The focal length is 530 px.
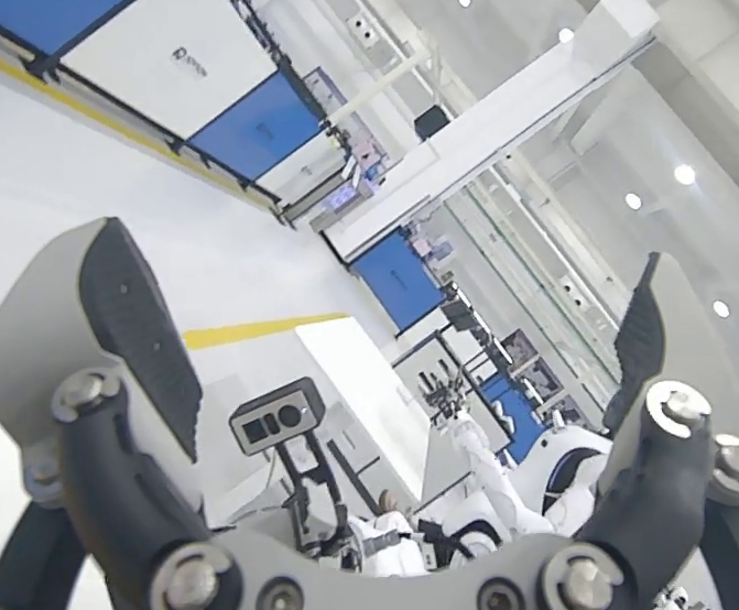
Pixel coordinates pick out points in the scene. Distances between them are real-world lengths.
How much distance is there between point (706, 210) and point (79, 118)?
960.4cm

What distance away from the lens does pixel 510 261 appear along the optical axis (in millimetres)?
9632

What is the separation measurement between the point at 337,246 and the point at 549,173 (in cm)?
463.4

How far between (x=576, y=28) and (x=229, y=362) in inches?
327.57

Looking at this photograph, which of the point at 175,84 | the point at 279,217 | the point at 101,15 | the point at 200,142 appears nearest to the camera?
the point at 101,15

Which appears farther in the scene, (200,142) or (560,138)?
(560,138)

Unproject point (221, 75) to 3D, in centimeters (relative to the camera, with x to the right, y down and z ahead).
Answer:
(-106.6, -164.6, 362.5)

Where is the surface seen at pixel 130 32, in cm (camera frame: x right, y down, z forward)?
(-135.9, -153.2, 280.7)

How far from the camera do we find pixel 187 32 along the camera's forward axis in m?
3.057

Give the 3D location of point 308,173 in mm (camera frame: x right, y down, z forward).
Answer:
(-737, -1617, 6357)

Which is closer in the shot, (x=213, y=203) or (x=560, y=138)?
(x=213, y=203)

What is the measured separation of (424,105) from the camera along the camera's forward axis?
30.281ft

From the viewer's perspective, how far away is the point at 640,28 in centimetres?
671.4

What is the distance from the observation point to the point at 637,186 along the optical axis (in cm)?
959.7

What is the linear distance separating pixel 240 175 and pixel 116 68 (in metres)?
2.247

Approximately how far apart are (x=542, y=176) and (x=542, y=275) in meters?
1.993

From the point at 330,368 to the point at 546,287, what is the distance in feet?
27.561

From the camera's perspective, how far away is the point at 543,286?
937.4 cm

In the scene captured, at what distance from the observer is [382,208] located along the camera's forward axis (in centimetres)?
813.7

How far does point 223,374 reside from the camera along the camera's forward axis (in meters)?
2.578

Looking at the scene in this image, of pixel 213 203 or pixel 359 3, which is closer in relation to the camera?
pixel 213 203

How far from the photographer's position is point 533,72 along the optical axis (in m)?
7.671

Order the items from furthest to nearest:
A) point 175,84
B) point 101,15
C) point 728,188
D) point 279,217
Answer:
point 728,188 → point 279,217 → point 175,84 → point 101,15
